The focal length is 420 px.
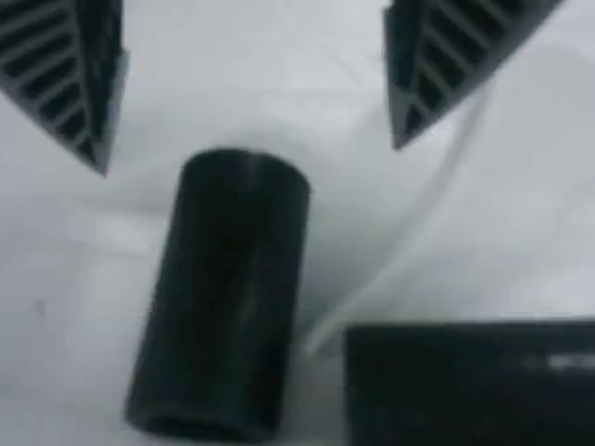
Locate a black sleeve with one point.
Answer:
(223,297)

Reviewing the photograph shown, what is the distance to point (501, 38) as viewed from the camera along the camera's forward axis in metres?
0.063

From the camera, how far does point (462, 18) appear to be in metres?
0.066

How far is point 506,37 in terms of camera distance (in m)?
0.063

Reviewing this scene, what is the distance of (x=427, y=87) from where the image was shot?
81 mm

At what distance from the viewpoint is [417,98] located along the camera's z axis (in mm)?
82

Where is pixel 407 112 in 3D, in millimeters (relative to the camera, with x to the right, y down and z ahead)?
(21, -23, 88)

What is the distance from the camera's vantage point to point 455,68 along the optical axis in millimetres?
75

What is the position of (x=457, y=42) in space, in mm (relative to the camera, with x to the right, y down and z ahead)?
(25, -30, 70)

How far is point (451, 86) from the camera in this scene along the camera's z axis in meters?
0.076

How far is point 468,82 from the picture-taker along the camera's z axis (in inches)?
2.87
